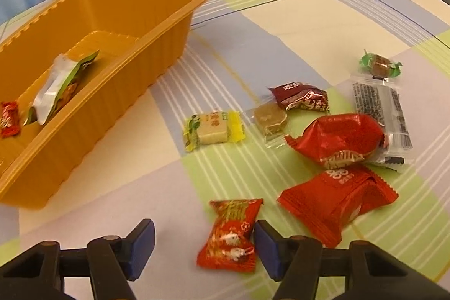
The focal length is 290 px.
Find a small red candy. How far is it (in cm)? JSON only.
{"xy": [230, 236], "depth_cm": 15.1}
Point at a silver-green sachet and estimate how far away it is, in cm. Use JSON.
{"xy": [58, 87], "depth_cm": 24.5}
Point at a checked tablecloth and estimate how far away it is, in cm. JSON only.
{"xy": [346, 9], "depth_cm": 31.3}
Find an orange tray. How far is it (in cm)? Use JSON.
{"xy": [89, 143], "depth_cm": 21.8}
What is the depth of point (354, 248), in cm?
8.5
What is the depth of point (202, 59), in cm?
27.8
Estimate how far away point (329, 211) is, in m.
0.15
